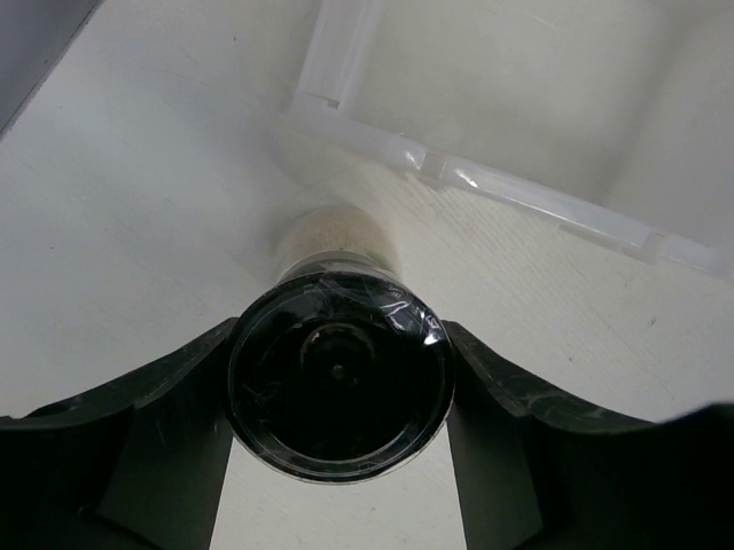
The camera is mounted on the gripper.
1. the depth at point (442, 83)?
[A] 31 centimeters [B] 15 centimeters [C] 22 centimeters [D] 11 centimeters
C
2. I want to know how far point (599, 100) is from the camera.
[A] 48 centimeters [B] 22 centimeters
B
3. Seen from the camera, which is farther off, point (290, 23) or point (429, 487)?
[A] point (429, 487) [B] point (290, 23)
A
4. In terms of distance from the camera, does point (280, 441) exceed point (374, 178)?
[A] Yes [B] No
B
